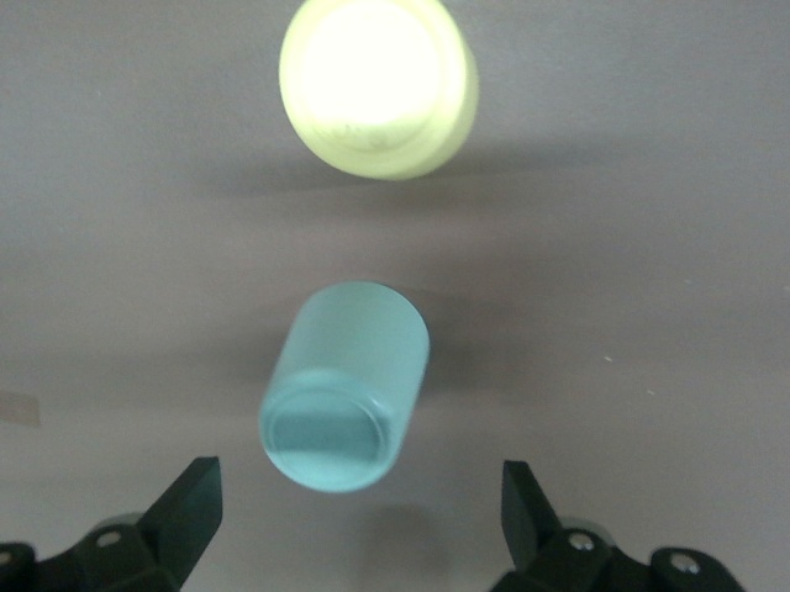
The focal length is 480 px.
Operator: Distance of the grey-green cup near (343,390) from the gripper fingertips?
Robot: Something like 2.9 centimeters.
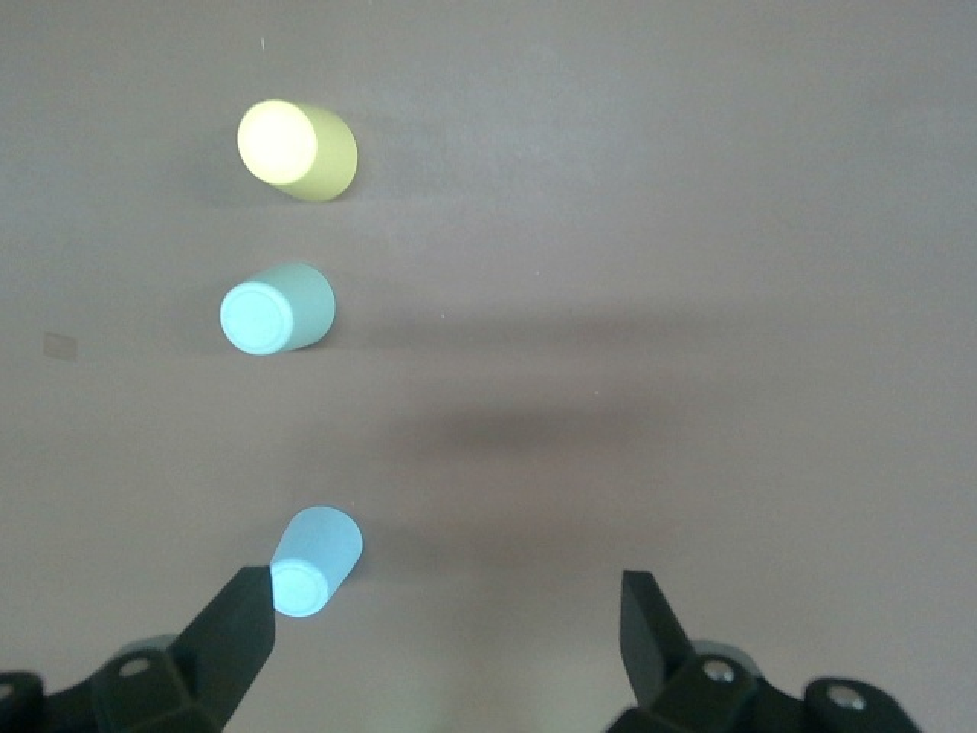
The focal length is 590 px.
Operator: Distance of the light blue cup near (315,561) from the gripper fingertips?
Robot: Something like 38.2 centimeters.
